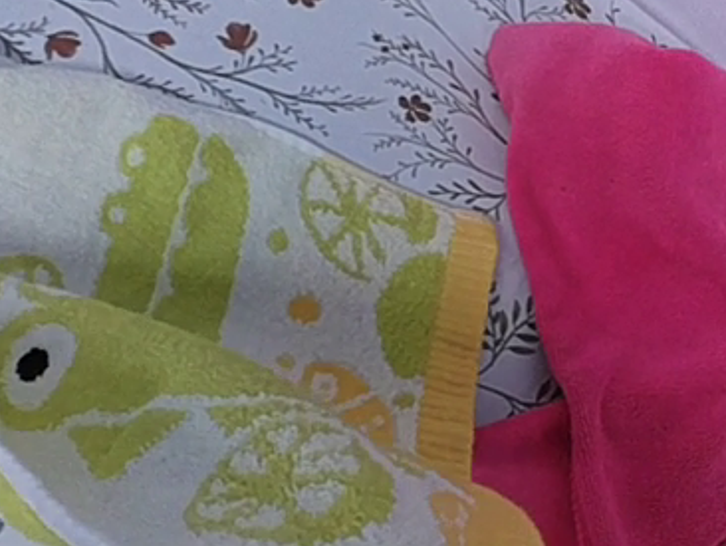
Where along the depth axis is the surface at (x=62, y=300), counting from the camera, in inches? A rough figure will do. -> 7 in
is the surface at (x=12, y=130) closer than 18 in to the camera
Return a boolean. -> True
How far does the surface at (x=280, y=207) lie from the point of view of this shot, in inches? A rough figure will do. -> 10 in
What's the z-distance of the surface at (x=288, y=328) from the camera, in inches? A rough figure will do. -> 9 in
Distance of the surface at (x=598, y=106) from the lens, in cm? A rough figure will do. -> 24 cm
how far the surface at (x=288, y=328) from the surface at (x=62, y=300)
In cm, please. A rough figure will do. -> 8 cm
